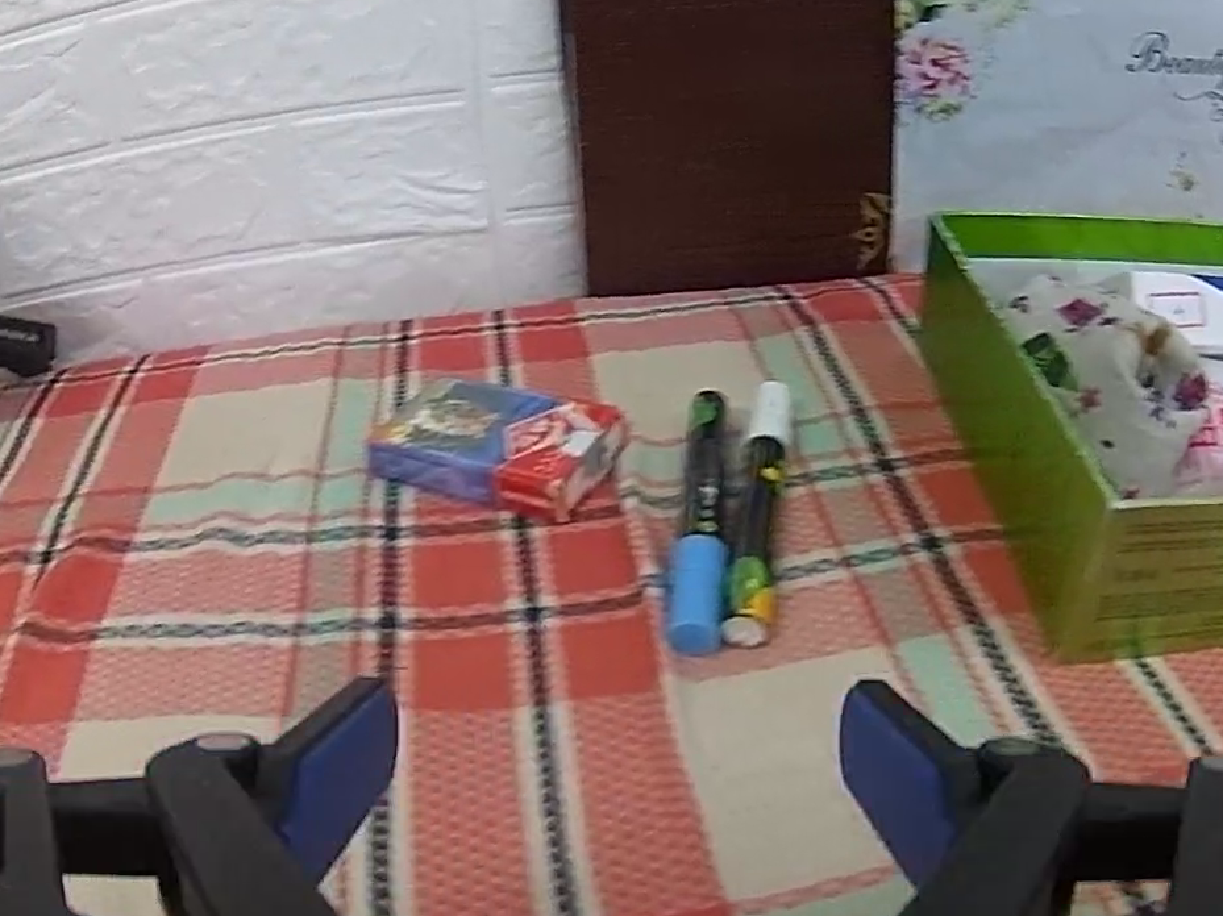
[request] What is the longest dimension of the blue-red card pack at column 482, row 442?
a. 0.054 m b. 0.094 m
[reply] b.
[request] Nearer to camera: the blue-red card pack at column 482, row 442, or the green box at column 1118, row 573?
a. the blue-red card pack b. the green box
[reply] b.
